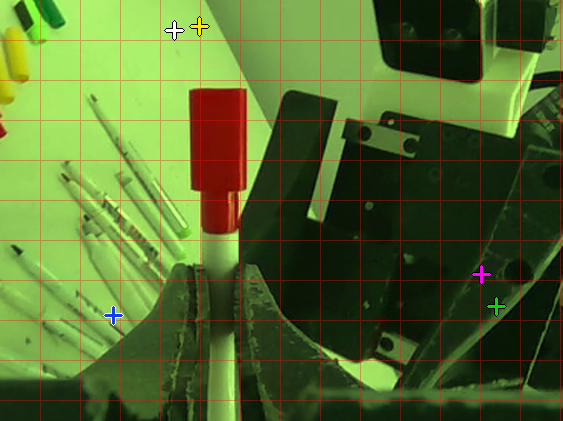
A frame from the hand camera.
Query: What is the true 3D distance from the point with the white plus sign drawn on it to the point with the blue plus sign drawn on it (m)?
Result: 0.416 metres
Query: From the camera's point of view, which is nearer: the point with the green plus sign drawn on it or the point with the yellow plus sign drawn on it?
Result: The point with the green plus sign drawn on it
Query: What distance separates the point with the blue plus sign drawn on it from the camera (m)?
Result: 0.365 metres
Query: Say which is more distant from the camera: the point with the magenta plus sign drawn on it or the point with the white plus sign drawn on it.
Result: The point with the white plus sign drawn on it
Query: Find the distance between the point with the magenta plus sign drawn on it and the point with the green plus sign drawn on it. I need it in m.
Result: 0.011 metres
